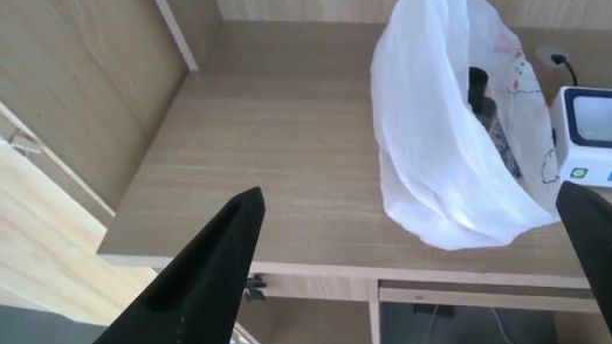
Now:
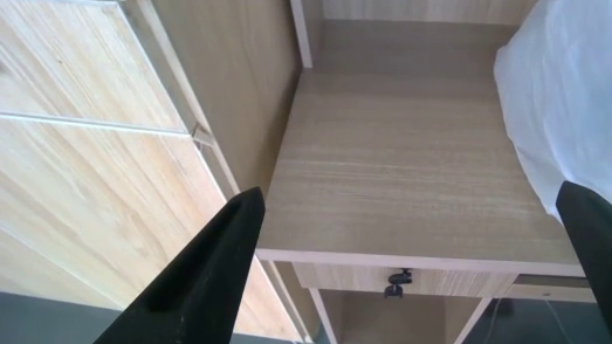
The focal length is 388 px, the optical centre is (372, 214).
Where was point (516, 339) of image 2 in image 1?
[455, 340]
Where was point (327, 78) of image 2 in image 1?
[211, 82]
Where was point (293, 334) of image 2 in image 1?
hidden
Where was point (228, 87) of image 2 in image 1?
[65, 93]
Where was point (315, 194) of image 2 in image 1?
[169, 199]
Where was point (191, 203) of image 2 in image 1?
[49, 209]
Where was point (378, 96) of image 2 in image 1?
[258, 99]
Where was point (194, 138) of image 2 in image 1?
[15, 145]
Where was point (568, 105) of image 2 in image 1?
[401, 108]
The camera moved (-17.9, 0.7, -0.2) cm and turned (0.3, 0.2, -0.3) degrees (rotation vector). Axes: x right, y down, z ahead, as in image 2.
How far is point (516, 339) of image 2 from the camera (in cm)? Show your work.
In image 1: (455, 340)
Lens distortion: small
With the camera's turn undone = (455, 340) rotated by (-0.3, -0.2, 0.3) degrees = (453, 343)
Disparity in x = 453 − 516 = -63 px
Pixels from centre = 453 − 372 = 81 px
Depth = (focal length × move right − pixels from centre × move ahead) / disparity = (388 × (-17.9) − 81 × (-0.2)) / (-63) = (-6945.2 − (-16.2)) / (-63) = -6929 / (-63) = 110.0 cm
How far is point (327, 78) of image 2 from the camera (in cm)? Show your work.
In image 1: (211, 82)
Lens distortion: small
With the camera's turn undone = (211, 82) rotated by (-0.3, -0.2, 0.3) degrees = (210, 83)
Disparity in x = 210 − 327 = -117 px
Pixels from centre = 210 − 372 = -162 px
Depth = (focal length × move right − pixels from centre × move ahead) / disparity = (388 × (-17.9) − (-162) × (-0.2)) / (-117) = (-6945.2 − 32.4) / (-117) = -6977.6 / (-117) = 59.6 cm
